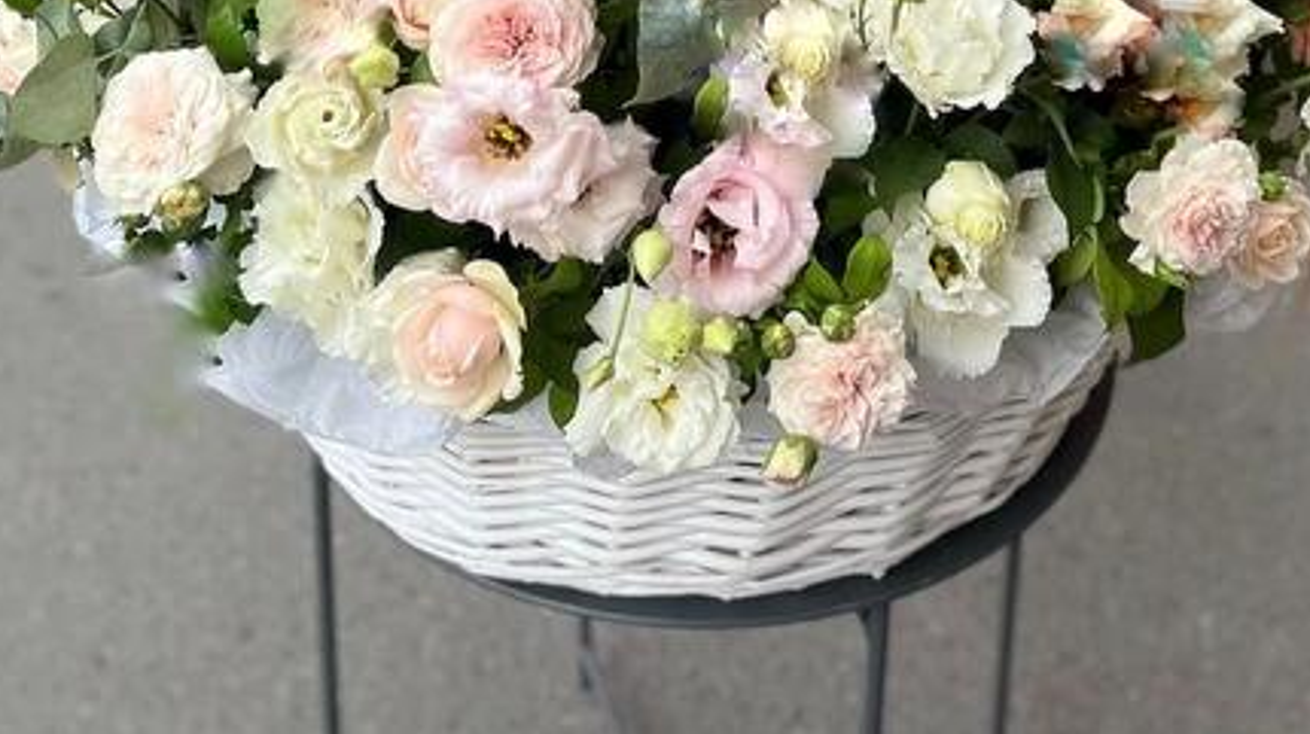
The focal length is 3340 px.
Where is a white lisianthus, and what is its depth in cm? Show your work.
Location: (973, 263)
Edge pixels: (936, 370), (1000, 181)
Size in the image = √((1000 - 936)² + (370 - 181)²) = 200 px
Real size ≈ 8.5 cm
Depth = focal length × real size / size in the image = 3340 × 8.5 / 200 = 141.9 cm
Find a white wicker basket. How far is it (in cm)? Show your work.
Location: (711, 507)
Edge pixels: (376, 519), (1040, 464)
Size in the image = √((1040 - 376)² + (519 - 464)²) = 666 px
Real size ≈ 30.3 cm
Depth = focal length × real size / size in the image = 3340 × 30.3 / 666 = 152.0 cm
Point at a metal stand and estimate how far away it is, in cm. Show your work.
Location: (778, 604)
Edge pixels: (321, 647), (1022, 561)
Size in the image = √((1022 - 321)² + (647 - 561)²) = 706 px
Real size ≈ 33.4 cm
Depth = focal length × real size / size in the image = 3340 × 33.4 / 706 = 158.0 cm
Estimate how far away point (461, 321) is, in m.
1.39
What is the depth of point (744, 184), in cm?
139.5
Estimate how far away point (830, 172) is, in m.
1.44
